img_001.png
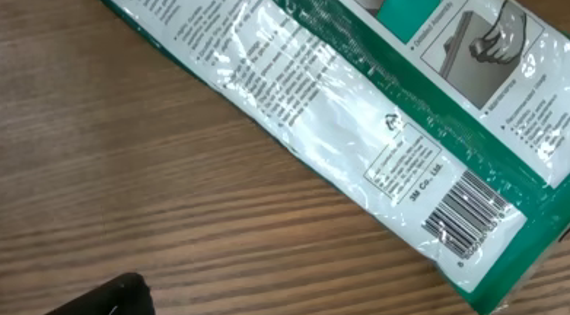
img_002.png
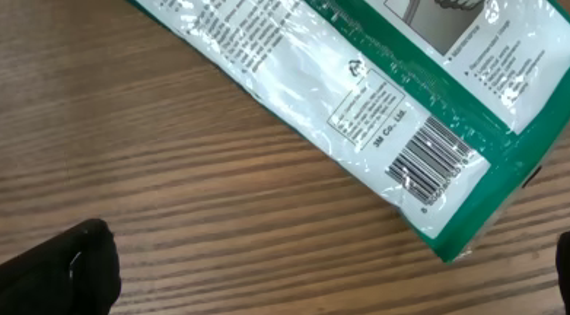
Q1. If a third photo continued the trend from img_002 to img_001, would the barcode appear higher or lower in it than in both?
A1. Lower

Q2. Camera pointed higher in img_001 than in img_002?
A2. Yes

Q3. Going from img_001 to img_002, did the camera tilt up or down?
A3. Down

